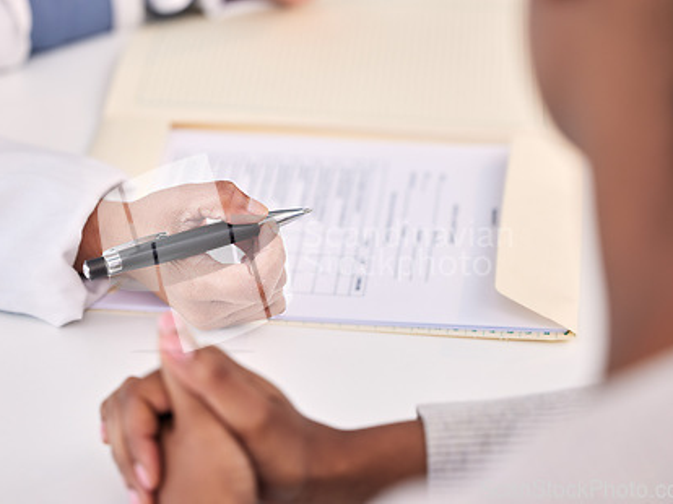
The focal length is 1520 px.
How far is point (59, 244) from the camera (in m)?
0.907
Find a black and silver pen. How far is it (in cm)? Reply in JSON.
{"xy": [179, 244], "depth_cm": 86.2}
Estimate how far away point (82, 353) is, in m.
0.886
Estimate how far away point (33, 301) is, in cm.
90.0
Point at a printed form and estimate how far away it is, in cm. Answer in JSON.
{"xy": [376, 225], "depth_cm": 95.0}
